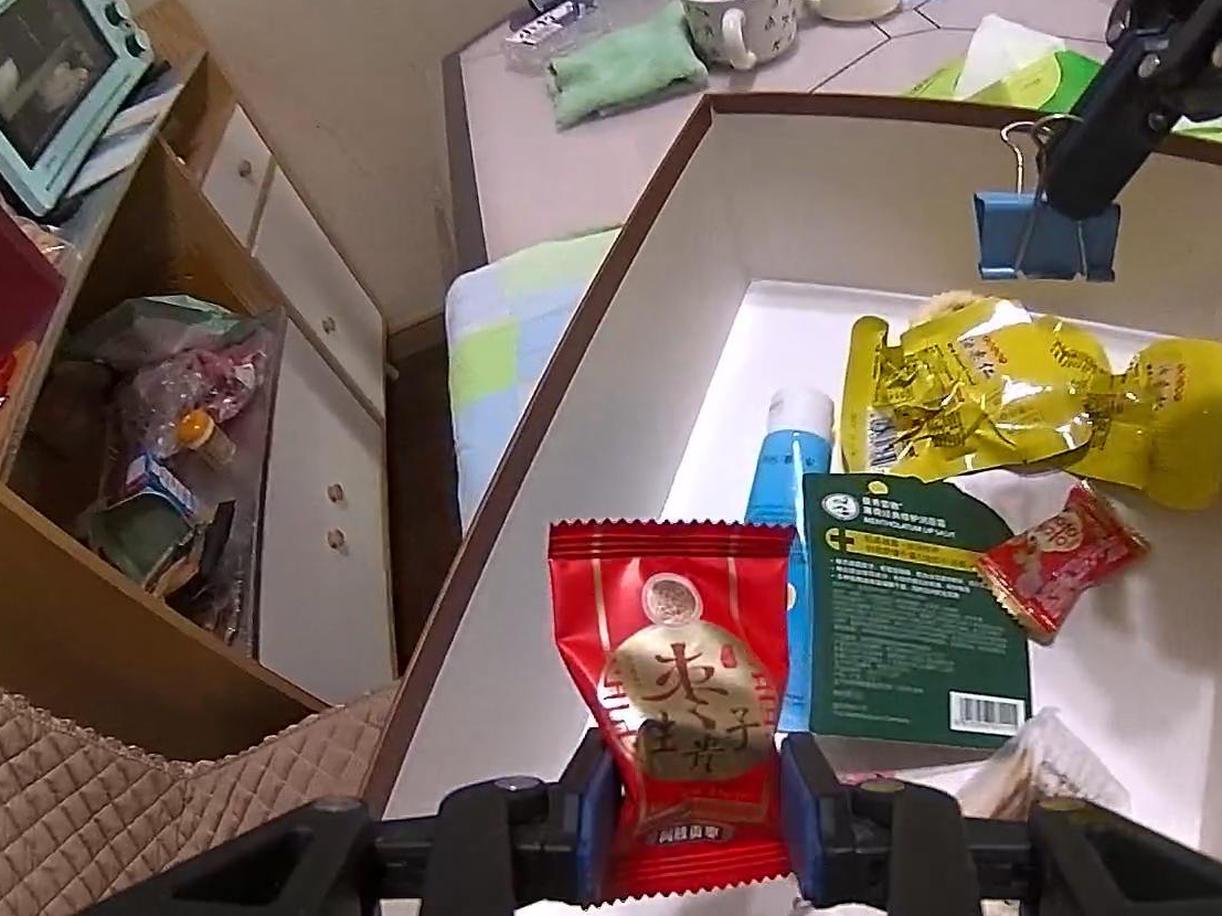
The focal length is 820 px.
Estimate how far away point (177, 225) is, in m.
0.867
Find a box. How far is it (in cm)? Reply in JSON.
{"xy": [787, 217], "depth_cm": 36.9}
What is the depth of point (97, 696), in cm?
66.3
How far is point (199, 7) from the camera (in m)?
0.860
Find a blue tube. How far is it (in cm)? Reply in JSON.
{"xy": [800, 422], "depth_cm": 33.2}
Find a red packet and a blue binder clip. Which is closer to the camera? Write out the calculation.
Red packet: pixel (665, 616), depth ≈ 15.3 cm
Blue binder clip: pixel (1027, 242), depth ≈ 20.3 cm
Comparison: 15.3 < 20.3
Closer: red packet
